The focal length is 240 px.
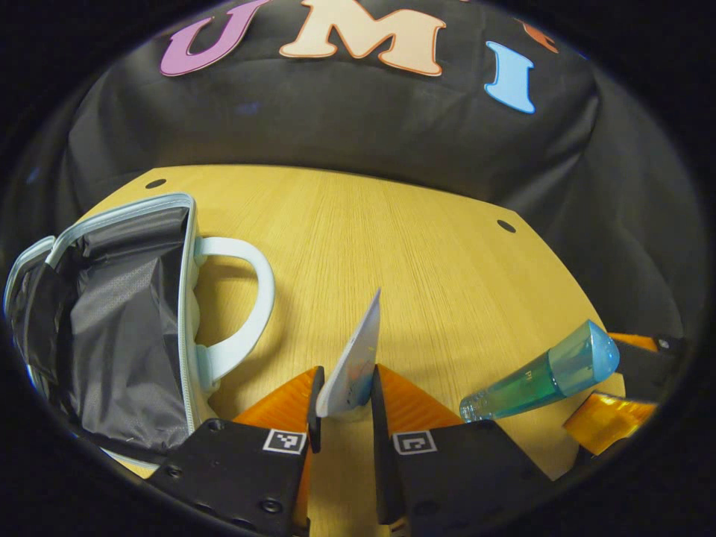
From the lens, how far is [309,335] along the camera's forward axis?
0.638ft

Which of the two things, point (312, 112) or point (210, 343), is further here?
point (312, 112)

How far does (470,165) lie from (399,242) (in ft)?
1.157

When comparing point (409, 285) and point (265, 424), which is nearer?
point (265, 424)

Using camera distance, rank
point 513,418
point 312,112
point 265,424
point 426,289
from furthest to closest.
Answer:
1. point 312,112
2. point 426,289
3. point 513,418
4. point 265,424

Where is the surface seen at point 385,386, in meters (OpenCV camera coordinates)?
(0.015, 0.070, 0.110)

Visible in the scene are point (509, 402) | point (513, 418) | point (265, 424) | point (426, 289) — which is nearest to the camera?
point (265, 424)

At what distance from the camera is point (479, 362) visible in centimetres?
19.5

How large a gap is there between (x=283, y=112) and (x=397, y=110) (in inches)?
9.56

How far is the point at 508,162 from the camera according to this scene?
46.4 centimetres

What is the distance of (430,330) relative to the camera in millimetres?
224

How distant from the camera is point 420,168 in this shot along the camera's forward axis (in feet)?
1.622

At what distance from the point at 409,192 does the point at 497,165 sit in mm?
258

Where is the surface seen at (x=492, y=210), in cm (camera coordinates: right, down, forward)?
(36.0, -17.6, 55.0)

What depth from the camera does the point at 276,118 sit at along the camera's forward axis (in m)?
0.404

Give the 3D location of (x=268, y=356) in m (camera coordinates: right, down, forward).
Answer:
(-0.072, 0.081, 0.170)

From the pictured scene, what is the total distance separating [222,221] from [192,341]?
0.244 meters

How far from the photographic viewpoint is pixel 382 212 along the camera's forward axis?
0.399 m

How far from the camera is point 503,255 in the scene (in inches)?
14.68

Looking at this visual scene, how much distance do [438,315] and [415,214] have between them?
24.6 centimetres

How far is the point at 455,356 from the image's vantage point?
0.661 ft

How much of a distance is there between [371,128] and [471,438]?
552 mm

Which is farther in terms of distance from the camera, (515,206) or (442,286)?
(515,206)
